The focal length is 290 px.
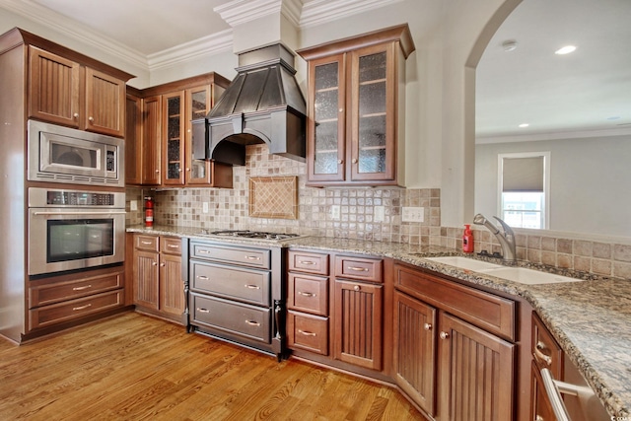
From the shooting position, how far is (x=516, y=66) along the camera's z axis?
333 centimetres

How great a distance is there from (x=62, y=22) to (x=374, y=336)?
4.15 m

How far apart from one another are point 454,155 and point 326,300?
1.41 m

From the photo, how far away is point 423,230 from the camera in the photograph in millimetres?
2326

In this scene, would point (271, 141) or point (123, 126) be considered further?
point (123, 126)

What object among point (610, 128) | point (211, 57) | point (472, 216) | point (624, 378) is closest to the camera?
point (624, 378)

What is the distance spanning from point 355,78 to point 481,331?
1.84 meters

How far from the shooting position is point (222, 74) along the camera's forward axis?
11.0ft

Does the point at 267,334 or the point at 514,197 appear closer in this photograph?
the point at 267,334

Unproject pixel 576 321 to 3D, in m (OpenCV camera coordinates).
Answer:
(0.75, 0.32, 0.85)

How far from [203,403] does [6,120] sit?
2.83 m

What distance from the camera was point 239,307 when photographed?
2.43m

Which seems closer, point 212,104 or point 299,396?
point 299,396

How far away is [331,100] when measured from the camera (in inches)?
92.0

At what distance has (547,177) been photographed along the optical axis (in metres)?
6.12

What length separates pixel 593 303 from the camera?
1.01m

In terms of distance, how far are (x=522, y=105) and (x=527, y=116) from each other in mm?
780

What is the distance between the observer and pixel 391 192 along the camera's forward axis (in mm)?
2459

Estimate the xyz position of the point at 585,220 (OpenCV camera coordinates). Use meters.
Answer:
(5.33, 0.19, 5.82)

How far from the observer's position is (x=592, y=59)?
3164 millimetres

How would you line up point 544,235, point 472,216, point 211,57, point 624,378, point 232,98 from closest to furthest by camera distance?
1. point 624,378
2. point 544,235
3. point 472,216
4. point 232,98
5. point 211,57

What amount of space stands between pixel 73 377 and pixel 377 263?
7.29ft

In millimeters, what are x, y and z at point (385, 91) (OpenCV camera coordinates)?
(511, -865, 2135)
